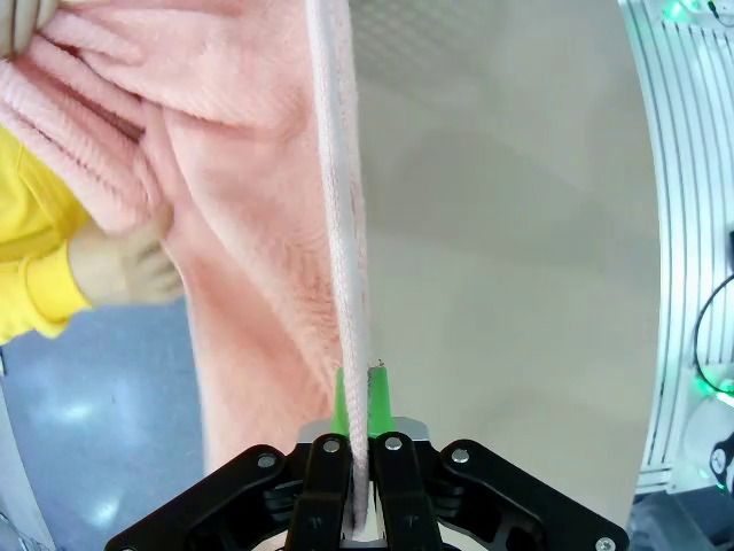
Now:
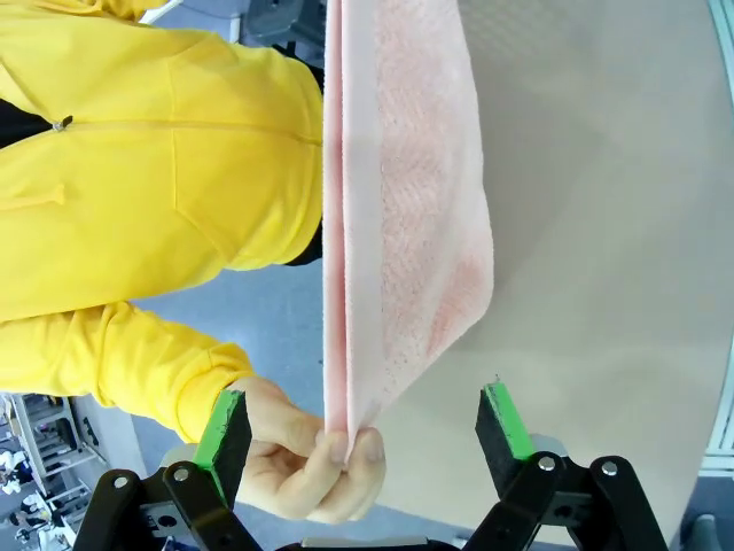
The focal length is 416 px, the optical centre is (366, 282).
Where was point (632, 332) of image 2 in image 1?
[546, 362]
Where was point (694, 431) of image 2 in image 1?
[624, 456]
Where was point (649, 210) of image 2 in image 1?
[559, 229]
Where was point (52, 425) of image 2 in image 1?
out of view
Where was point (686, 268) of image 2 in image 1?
[602, 288]
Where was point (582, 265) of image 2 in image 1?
[485, 294]
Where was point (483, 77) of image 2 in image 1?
[370, 90]
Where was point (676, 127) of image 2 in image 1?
[586, 138]
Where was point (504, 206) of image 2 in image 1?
[393, 232]
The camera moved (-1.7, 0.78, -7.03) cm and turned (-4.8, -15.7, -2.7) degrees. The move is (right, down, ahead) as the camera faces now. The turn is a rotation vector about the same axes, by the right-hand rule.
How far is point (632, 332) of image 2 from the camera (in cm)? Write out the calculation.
In image 1: (546, 362)
Lens distortion: too large to triangulate
Depth by eye ≈ 46.2 cm
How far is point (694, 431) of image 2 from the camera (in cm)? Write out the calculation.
In image 1: (624, 456)
Lens distortion: too large to triangulate
Depth by eye ≈ 42.2 cm
